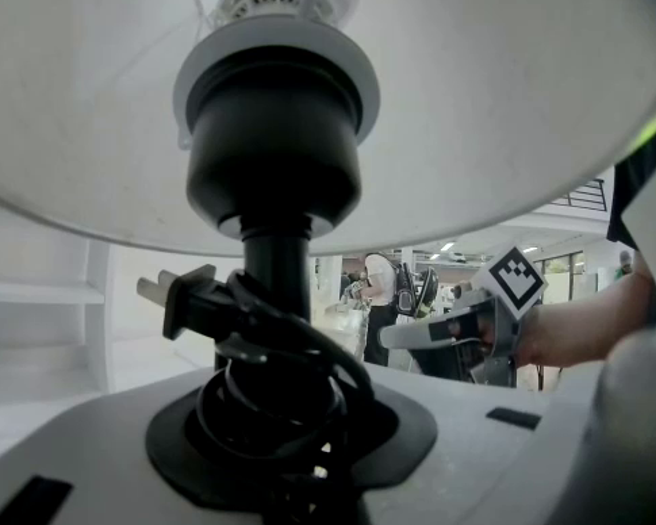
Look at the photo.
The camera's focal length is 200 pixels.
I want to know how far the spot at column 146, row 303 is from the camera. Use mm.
486 mm
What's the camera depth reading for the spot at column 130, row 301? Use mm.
434 mm
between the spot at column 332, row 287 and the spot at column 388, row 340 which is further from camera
The spot at column 332, row 287
